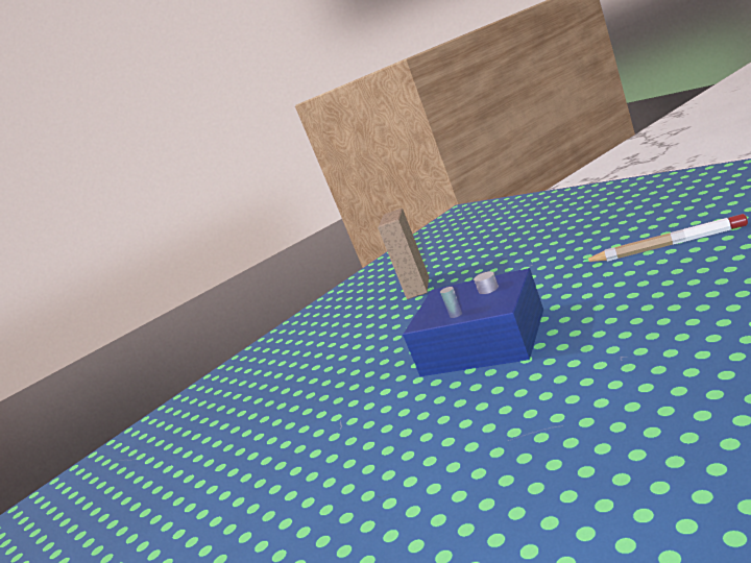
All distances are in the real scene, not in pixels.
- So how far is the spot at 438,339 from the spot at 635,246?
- 14.7 cm
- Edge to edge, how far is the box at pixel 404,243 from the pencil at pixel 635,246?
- 11.8 cm
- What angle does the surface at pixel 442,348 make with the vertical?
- 0°
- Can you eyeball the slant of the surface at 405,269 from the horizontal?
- 90°
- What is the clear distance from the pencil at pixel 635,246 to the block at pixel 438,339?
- 5.6 cm
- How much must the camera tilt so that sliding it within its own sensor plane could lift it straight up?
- 17°
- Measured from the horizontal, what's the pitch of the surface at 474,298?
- 1°
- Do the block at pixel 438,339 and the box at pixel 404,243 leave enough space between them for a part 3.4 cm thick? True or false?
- True
